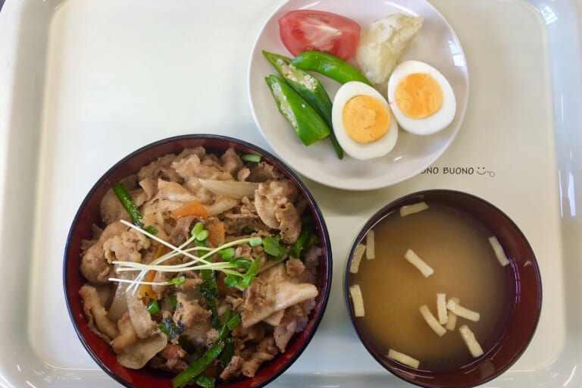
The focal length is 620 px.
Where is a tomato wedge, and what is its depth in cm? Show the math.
Pixel: (319, 32)
Opposite edges: (279, 26), (359, 39)
Span in pixels = √((359 - 279)² + (39 - 26)²) = 81 px
Real span ≈ 5.5 cm
Depth = focal length · real span / span in pixels = 620 · 5.5 / 81 = 42.1 cm
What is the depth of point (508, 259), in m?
0.39
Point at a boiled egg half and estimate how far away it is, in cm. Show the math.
Pixel: (363, 121)
Opposite edges: (346, 82), (379, 156)
Span in pixels = √((379 - 346)² + (156 - 82)²) = 81 px
Real span ≈ 5.2 cm
Depth = focal length · real span / span in pixels = 620 · 5.2 / 81 = 39.8 cm
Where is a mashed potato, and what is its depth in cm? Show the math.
Pixel: (385, 45)
Opposite edges: (364, 74), (407, 16)
Span in pixels = √((407 - 364)² + (74 - 16)²) = 72 px
Real span ≈ 4.9 cm
Depth = focal length · real span / span in pixels = 620 · 4.9 / 72 = 42.2 cm
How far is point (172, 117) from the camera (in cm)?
43.0
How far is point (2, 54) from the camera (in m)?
0.43
